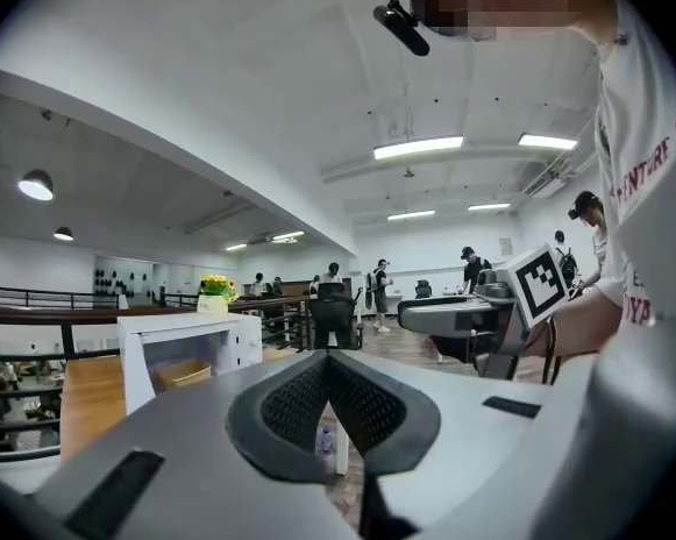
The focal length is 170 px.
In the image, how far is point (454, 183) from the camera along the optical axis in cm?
358.9

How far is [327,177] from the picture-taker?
10.522 feet

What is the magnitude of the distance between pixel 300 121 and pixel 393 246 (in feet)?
13.763

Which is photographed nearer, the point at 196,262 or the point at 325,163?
the point at 325,163

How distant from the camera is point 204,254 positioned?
16.345 feet

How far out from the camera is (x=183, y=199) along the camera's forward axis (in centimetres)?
292.8

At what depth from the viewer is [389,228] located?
5341 mm

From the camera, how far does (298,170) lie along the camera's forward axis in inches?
96.35

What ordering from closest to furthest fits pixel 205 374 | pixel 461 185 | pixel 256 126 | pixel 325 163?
pixel 205 374
pixel 256 126
pixel 325 163
pixel 461 185

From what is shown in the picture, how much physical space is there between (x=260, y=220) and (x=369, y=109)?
380.2 centimetres

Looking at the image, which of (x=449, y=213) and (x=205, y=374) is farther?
(x=449, y=213)

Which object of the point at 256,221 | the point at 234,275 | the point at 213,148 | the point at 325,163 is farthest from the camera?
the point at 234,275

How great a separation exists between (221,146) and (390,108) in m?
2.315

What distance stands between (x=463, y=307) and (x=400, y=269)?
5.347 m

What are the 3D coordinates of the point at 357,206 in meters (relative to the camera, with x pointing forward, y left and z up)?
(4.599, -0.549, 1.727)

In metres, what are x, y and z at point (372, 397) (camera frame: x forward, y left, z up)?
(0.067, -0.016, -0.056)

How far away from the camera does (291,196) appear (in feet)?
7.394

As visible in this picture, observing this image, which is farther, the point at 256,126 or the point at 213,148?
the point at 256,126

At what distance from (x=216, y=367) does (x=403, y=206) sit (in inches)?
203.74

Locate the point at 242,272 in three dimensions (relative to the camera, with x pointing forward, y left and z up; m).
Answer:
(5.580, 3.289, -0.120)

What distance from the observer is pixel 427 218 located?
200.21 inches

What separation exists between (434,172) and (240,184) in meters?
3.744

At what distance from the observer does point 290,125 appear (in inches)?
81.56
